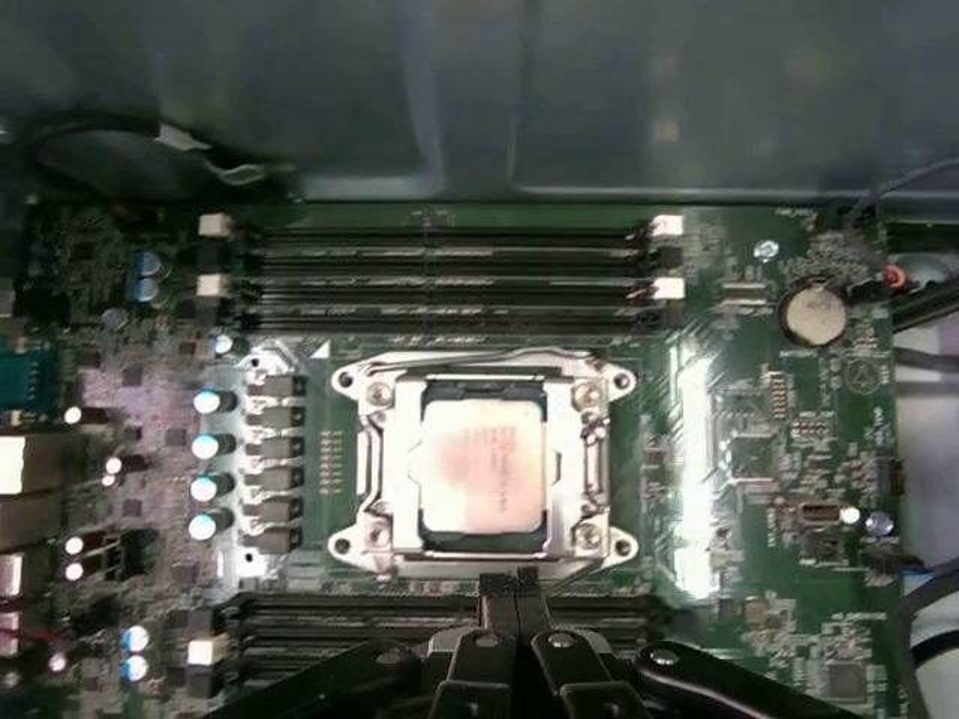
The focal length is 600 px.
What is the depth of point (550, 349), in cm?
20.0
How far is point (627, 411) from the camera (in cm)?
20.3
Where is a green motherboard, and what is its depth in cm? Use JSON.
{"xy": [778, 448], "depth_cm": 20.3}
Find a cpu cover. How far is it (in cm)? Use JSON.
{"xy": [382, 448], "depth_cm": 19.8}
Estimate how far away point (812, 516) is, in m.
0.188
